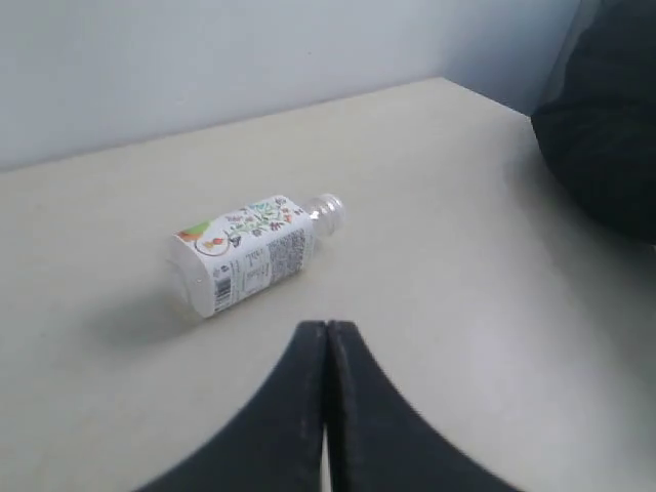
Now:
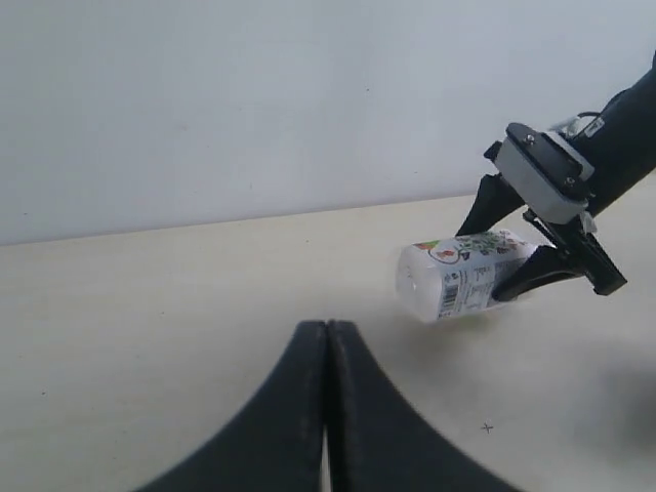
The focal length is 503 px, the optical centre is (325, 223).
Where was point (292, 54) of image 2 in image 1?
out of view
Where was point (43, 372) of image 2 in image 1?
out of view
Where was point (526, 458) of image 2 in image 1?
hidden
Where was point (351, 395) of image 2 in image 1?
on the gripper
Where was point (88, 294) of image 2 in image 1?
out of view
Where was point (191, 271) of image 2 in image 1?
out of view
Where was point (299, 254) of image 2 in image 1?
[27, 225]
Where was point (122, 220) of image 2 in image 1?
out of view
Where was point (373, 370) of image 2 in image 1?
on the gripper
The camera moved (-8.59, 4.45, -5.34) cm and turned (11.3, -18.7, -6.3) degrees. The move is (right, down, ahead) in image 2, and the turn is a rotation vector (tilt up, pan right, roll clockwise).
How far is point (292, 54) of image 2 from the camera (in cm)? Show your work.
Match in image 1: out of view, so can't triangulate
Depth by eye ≈ 59.8 cm
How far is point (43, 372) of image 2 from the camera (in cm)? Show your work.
Match in image 1: out of view, so can't triangulate
Depth by eye ≈ 39.9 cm
